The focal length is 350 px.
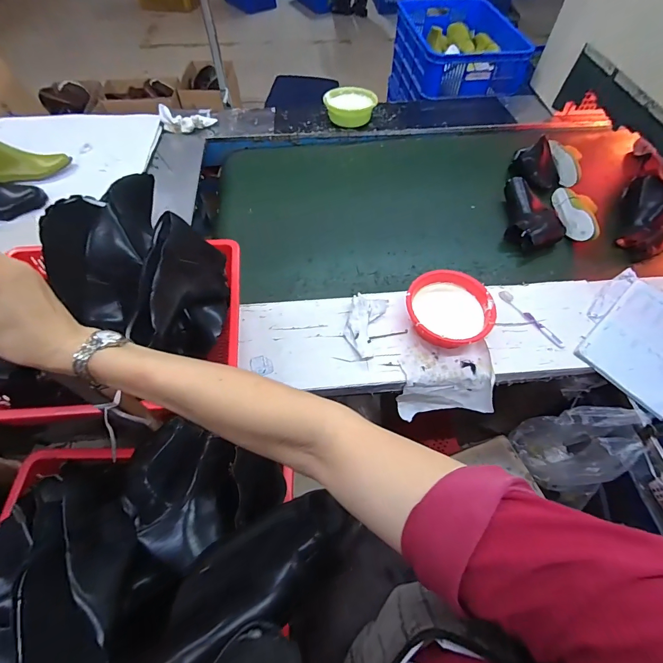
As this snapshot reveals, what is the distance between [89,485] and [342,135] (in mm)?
1291

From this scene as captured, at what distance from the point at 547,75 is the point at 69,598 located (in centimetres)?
193.1

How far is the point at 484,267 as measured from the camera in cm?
97.8

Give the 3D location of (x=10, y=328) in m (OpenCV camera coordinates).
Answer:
(-0.258, -0.003, 0.284)

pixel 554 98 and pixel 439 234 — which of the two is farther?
pixel 554 98

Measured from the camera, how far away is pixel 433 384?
2.545 ft

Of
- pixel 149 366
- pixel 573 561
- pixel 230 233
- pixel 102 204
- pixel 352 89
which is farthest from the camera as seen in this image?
pixel 352 89

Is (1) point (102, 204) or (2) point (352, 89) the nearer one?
(1) point (102, 204)

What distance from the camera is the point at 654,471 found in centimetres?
71.8

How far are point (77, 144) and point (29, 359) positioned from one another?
123.5 centimetres

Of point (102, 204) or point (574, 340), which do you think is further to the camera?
point (574, 340)

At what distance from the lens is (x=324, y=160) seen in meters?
1.225

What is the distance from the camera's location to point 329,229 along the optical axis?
3.481ft

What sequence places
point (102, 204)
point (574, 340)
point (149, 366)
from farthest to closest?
point (574, 340) > point (102, 204) > point (149, 366)

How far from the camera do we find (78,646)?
14.41 inches

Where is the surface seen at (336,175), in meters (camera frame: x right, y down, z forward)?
(0.017, -0.520, 1.182)

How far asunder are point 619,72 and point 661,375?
3.066 feet

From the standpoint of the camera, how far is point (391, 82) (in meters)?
1.866

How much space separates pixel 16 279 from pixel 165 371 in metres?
0.142

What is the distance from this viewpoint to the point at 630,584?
0.487ft

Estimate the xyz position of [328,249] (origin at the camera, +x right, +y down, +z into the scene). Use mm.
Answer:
(-8, -234, 1009)

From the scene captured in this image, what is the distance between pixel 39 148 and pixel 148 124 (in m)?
0.339

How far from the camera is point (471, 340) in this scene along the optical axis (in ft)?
2.440
